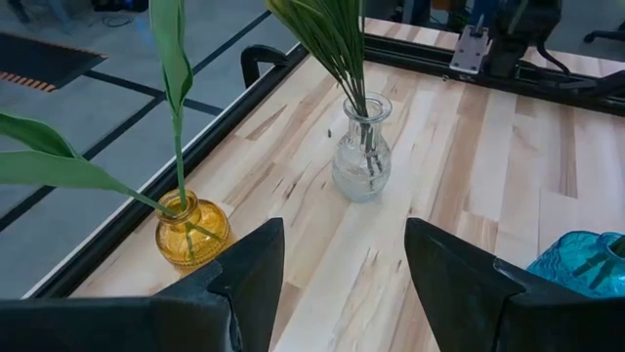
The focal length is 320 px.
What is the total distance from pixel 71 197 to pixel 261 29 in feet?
6.092

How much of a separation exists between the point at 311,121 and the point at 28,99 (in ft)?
8.128

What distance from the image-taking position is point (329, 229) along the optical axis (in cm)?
38.7

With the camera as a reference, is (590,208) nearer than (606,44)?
Yes

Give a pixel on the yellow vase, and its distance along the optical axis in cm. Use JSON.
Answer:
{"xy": [191, 232], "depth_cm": 27.2}

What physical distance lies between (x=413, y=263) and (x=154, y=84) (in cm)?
241.1

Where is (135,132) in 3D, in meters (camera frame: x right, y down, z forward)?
(-1.045, -0.270, 1.820)

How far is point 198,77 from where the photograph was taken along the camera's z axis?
217.0 centimetres

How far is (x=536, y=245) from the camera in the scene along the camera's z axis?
36.4 cm

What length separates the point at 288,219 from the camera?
0.398m

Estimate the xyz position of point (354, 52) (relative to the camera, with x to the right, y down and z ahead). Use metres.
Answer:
(0.035, -0.117, 0.291)

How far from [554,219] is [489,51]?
321mm

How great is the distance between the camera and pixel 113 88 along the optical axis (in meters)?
2.111

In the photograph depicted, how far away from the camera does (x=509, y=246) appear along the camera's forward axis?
14.32 inches

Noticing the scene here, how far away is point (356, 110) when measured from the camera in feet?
1.103

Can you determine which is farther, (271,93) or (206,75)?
(206,75)

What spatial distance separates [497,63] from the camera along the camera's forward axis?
21.27 inches

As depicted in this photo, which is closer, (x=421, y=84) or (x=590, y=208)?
(x=590, y=208)
